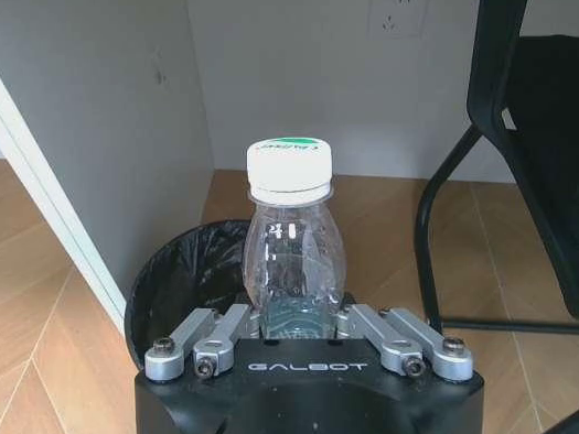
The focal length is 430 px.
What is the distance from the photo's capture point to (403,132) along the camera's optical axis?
35.77 inches

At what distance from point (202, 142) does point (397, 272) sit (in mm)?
471

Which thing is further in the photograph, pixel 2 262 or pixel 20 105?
pixel 2 262

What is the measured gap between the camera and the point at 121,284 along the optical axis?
0.532 m

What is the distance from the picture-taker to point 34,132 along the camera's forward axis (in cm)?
34.3

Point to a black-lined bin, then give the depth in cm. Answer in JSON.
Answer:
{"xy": [183, 271], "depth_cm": 56.7}

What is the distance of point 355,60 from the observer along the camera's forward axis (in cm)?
78.7

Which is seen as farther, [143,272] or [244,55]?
[244,55]

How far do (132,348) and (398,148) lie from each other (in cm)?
69.5

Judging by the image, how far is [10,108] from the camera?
0.319 metres

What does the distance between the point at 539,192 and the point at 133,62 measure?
476mm

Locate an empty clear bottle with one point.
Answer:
[296, 238]

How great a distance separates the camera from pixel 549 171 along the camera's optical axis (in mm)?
408

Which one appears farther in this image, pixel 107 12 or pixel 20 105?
pixel 107 12

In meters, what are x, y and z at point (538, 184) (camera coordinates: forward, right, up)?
(0.415, 0.235, 0.031)

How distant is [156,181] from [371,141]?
1.617ft

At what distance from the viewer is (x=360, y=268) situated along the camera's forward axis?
0.853 m

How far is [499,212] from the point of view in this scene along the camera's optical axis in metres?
0.941

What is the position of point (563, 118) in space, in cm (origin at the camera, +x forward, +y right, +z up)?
(44.8, 28.0, 10.2)
